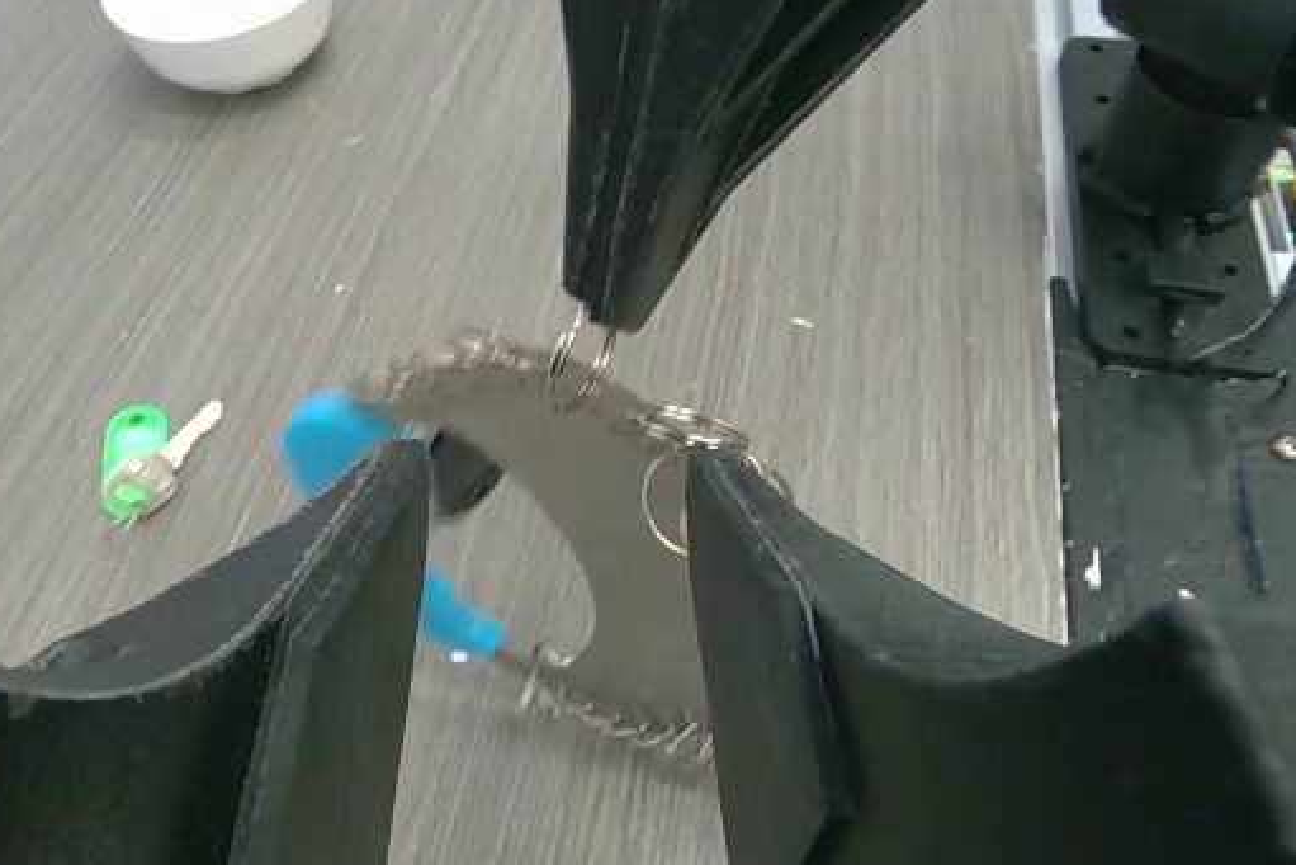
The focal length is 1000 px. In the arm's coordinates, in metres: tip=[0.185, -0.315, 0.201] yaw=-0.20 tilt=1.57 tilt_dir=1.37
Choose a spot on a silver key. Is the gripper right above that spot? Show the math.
Silver key: at (145, 478)
Going straight down, the gripper lands at: (616, 807)
Offset right in the picture ≈ -0.170 m
Offset up in the picture ≈ 0.114 m
Picture right, in the arm's axes = (cos(yaw), sin(yaw)) = (cos(-0.20), sin(-0.20)) = (0.980, -0.199)
Picture up, in the arm's axes = (-sin(yaw), cos(yaw)) = (0.199, 0.980)
Move = offset right · picture right + offset up · picture up = -0.170 · (0.980, -0.199) + 0.114 · (0.199, 0.980) = (-0.144, 0.146) m
Goal = tip + move = (0.185, -0.315) + (-0.144, 0.146) = (0.041, -0.169) m
Length of the move = √((-0.144)² + 0.146²) = 0.205 m
Lined up (within 0.02 m)? 0.205 ≥ 0.02, so no
